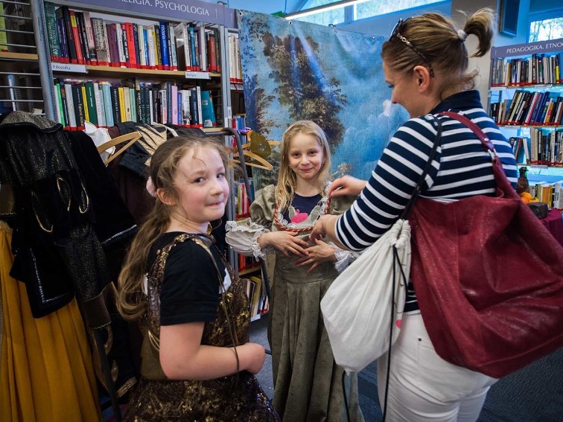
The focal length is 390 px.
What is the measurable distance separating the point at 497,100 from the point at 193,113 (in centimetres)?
398

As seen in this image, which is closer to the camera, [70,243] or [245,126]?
[70,243]

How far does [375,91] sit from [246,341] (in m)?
2.87

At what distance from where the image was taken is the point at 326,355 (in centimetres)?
165

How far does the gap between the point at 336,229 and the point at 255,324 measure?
2.25 metres

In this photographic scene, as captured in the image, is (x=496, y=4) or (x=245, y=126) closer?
(x=245, y=126)

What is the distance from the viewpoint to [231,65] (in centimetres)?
282

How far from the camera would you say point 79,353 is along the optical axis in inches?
64.0

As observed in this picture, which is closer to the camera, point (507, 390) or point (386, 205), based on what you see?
point (386, 205)

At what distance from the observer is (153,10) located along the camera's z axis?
87.0 inches

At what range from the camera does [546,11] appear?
528 cm

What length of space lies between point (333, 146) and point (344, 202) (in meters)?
1.66

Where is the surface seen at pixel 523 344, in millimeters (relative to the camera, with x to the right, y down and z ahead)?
(487, 270, 774)

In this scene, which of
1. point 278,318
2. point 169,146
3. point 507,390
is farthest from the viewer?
point 507,390

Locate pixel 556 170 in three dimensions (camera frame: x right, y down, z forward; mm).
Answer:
(3398, -497, 4729)

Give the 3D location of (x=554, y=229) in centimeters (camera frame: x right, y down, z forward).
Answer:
(219, 15, 307)

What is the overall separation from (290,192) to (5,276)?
114cm

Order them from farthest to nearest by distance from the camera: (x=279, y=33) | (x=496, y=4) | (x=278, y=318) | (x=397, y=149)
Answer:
(x=496, y=4) → (x=279, y=33) → (x=278, y=318) → (x=397, y=149)

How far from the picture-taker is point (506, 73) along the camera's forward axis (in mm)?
4505

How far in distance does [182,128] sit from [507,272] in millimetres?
1721

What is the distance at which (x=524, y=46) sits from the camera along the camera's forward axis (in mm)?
4241

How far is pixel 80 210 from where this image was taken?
1.50m

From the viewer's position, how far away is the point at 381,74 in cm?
347
